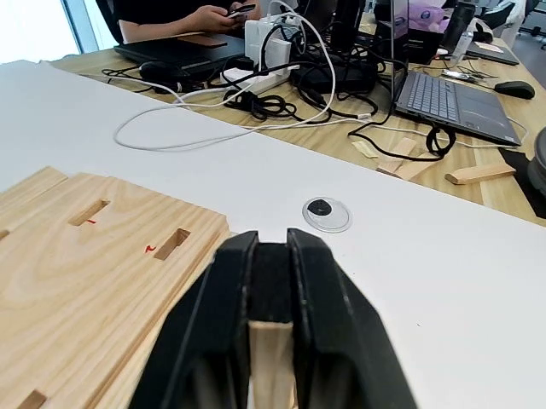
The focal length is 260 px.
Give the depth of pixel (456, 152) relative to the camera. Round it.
0.45 m or so.
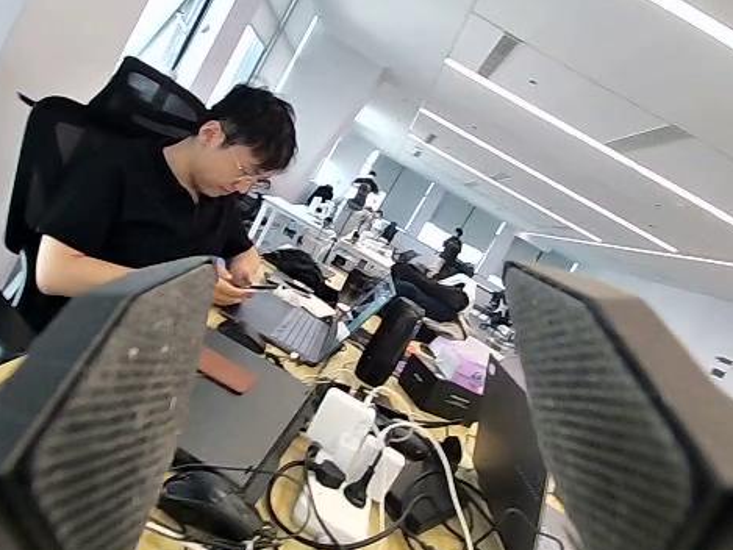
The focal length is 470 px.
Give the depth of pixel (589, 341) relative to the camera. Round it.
0.07 m or so.
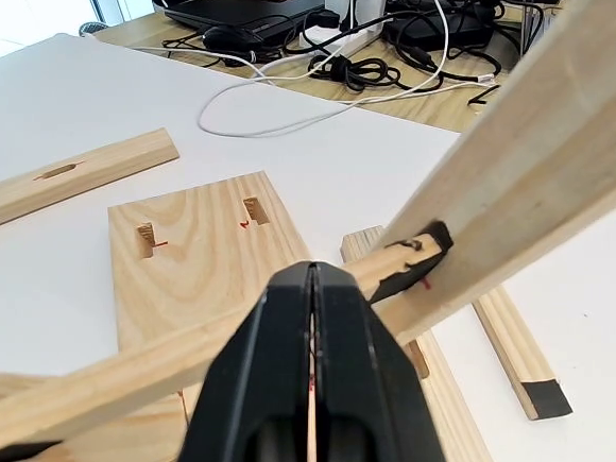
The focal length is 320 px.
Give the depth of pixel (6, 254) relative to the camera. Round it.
0.25 m or so.
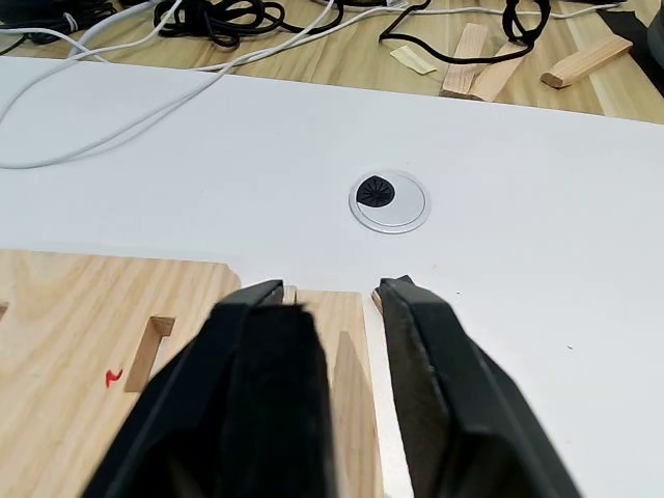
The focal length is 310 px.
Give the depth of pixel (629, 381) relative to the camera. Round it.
0.16 m or so.
